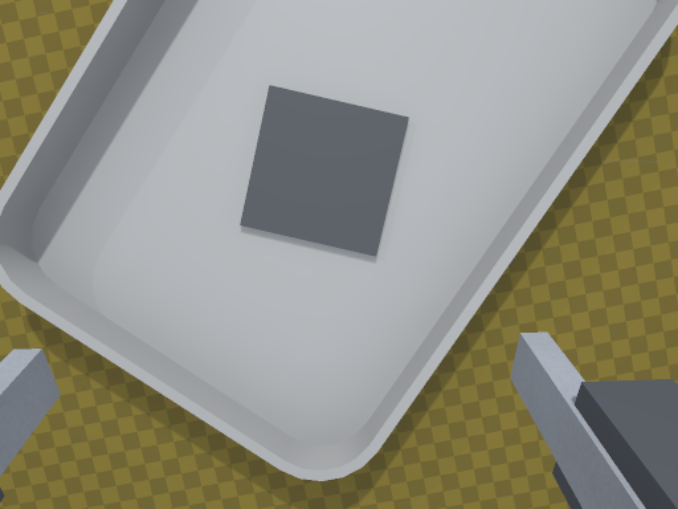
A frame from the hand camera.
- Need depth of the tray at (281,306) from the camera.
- About 19.6 cm.
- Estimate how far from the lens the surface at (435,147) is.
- About 19.0 cm.
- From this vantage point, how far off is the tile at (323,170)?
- About 18.9 cm.
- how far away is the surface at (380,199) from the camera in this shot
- About 19.0 cm.
